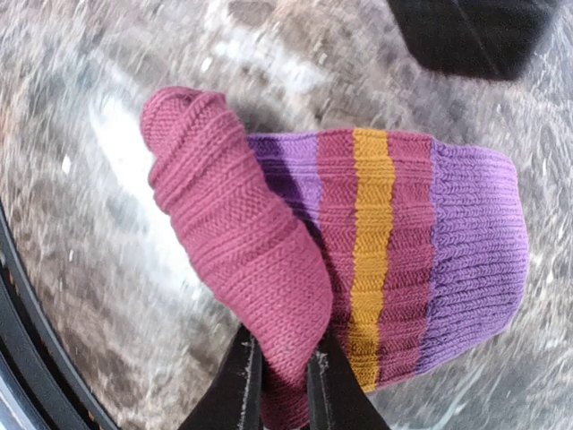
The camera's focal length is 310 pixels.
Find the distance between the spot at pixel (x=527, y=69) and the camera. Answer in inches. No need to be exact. about 4 in
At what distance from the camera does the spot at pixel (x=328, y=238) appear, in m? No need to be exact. about 0.08 m
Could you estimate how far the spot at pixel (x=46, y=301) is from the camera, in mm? about 97 mm
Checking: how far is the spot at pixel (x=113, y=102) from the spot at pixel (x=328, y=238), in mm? about 88 mm
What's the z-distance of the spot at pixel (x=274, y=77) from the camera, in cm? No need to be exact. about 10 cm
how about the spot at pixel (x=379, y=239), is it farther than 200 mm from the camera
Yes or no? no
